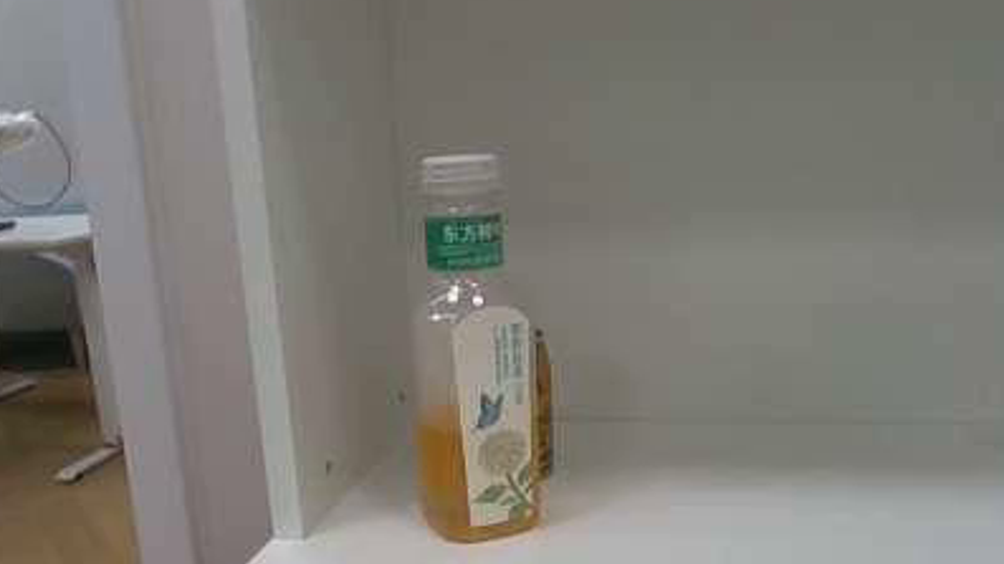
the bottle at (471, 335) span across ... 6.1 cm
real length of the bottle at (471, 335) ... 20.2 cm
measured depth of the bottle at (471, 335) ... 51.1 cm
